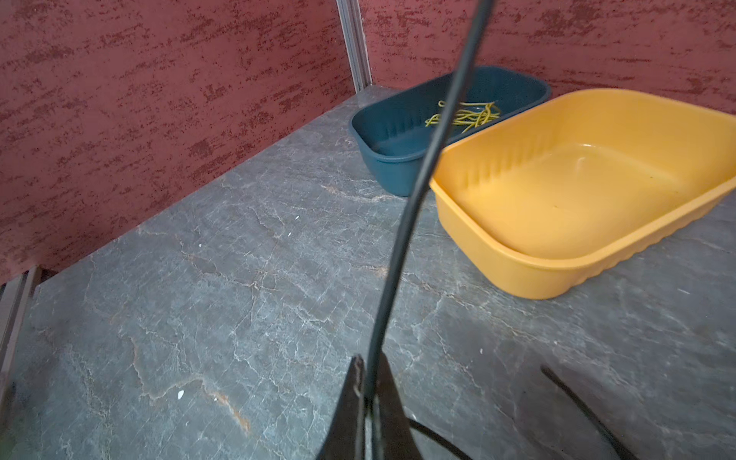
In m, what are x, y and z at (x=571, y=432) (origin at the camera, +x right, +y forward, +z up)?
(0.131, 0.162, -0.123)

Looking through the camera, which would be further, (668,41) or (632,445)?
(668,41)

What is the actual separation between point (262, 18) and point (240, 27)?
48 mm

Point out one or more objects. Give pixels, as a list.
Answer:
- cable (419,187)

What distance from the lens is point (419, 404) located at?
0.19m

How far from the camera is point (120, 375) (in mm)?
259

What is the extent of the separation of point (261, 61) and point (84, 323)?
1.609 ft

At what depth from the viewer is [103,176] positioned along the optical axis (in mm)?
439

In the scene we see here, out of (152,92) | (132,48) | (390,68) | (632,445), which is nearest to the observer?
(632,445)

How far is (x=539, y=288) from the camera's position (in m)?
0.20

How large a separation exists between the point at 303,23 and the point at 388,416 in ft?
2.19

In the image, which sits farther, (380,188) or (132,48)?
(132,48)

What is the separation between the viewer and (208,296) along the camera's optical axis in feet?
0.99

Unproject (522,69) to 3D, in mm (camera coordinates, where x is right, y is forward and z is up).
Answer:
(253, 411, 229)

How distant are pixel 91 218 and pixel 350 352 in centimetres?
52.7

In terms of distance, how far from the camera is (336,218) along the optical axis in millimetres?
344

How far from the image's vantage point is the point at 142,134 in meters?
0.45

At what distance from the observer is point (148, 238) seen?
16.16 inches
